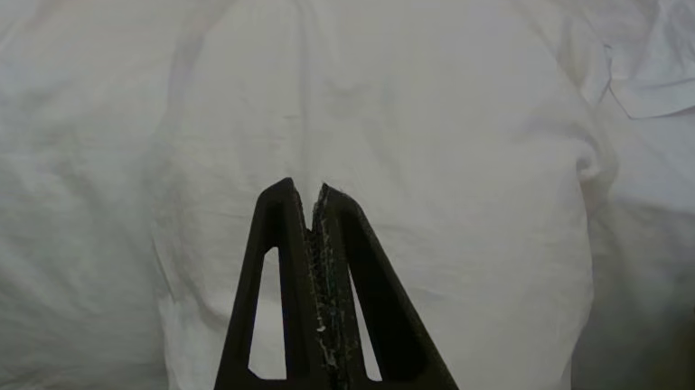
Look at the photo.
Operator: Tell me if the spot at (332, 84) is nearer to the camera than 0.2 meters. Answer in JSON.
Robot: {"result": false}
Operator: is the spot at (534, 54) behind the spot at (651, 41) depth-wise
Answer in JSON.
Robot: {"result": false}
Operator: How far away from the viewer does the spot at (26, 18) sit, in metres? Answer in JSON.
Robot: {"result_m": 0.511}
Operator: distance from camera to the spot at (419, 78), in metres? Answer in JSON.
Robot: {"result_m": 0.454}
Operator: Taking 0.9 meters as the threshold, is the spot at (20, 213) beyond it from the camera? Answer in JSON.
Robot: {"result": false}
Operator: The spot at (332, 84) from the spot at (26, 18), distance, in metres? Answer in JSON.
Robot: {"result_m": 0.300}
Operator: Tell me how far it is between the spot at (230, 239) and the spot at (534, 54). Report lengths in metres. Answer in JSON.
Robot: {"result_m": 0.262}
